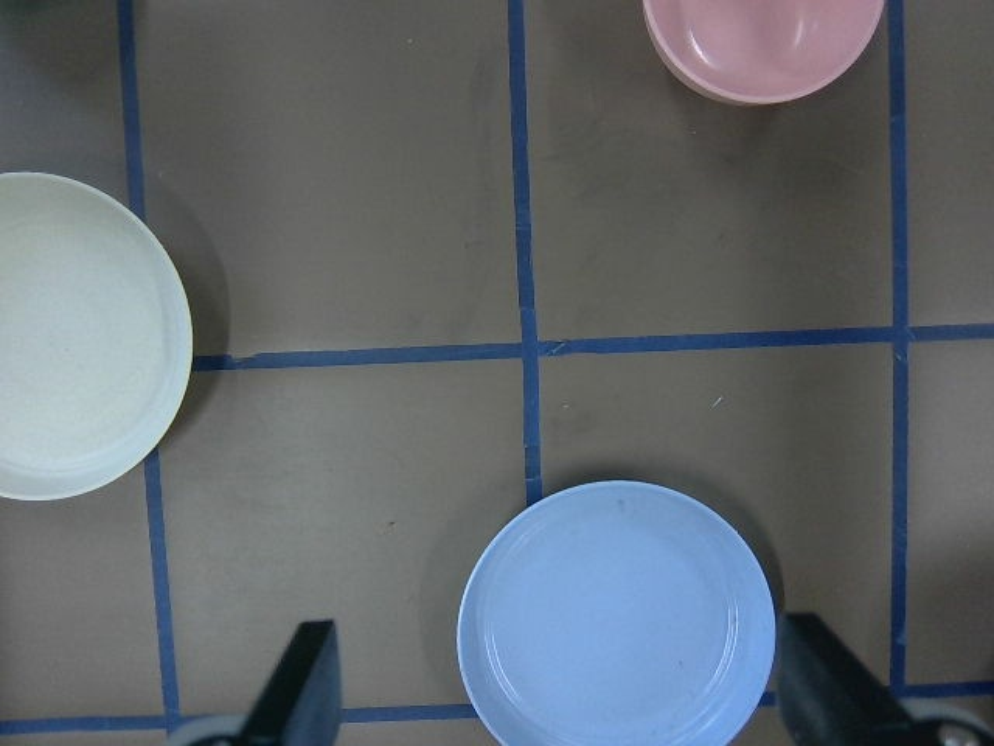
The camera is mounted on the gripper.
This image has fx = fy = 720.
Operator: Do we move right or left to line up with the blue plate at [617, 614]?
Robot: Right
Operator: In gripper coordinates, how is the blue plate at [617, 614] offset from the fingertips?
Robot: Right: 6.4 cm, down: 13.5 cm, forward: 30.2 cm
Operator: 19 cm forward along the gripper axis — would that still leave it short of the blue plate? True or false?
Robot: True
